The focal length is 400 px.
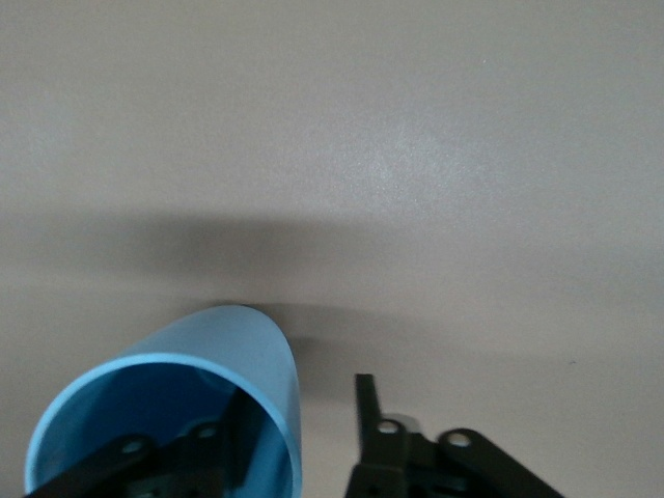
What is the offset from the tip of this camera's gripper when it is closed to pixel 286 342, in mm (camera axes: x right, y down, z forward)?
(-14, -12, 43)

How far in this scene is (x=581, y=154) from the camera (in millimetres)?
201

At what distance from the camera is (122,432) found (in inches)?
6.38

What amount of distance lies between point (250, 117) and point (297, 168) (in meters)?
0.033

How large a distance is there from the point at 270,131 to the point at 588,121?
15.9 cm

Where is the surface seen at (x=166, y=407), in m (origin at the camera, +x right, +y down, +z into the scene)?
(-0.081, 0.076, 0.193)

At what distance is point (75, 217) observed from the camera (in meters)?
0.201

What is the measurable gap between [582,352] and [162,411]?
21.8 cm

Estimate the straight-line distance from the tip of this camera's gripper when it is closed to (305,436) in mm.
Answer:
69

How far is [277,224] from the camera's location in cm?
20.3

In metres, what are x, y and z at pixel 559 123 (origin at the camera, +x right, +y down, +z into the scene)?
(0.112, -0.063, 0.199)

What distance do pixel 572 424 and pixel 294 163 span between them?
20.7 centimetres

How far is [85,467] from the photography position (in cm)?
10.0

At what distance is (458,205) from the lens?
0.203m

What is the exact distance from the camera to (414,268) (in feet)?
0.680

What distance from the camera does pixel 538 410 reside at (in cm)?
21.9

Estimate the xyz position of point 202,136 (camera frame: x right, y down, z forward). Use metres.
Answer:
(-0.065, -0.056, 0.197)

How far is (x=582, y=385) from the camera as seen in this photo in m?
0.217

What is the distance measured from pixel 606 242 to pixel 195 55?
0.227m

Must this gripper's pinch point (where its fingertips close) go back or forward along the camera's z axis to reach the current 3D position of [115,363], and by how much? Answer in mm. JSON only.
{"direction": "back", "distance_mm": 44}

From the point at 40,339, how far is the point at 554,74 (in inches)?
11.59

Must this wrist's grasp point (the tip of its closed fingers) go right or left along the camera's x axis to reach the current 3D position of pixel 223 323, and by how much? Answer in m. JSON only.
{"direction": "left", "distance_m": 0.036}
